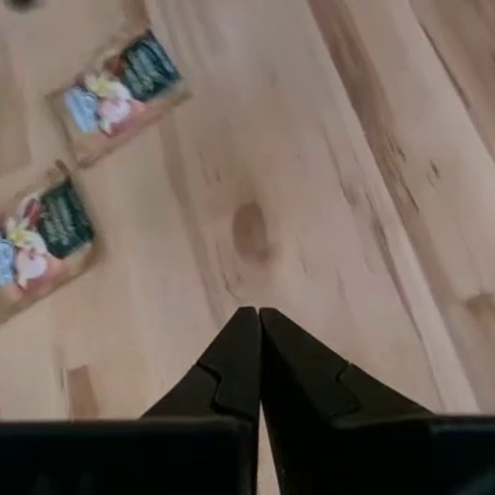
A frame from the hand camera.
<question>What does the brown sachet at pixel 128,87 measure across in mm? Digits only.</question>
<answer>75</answer>
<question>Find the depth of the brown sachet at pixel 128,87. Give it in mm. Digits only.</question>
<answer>257</answer>
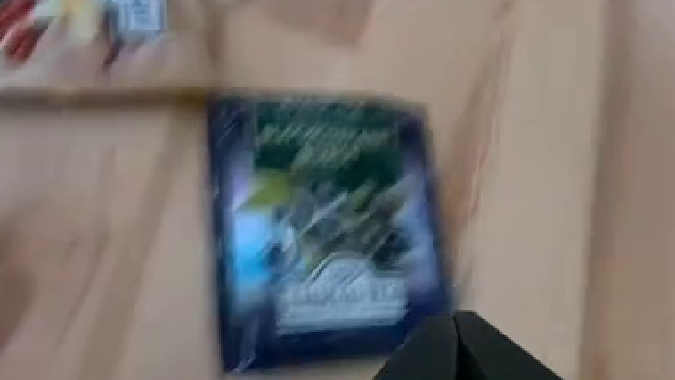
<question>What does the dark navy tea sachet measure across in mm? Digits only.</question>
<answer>60</answer>
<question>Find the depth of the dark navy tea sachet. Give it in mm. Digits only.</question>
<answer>151</answer>
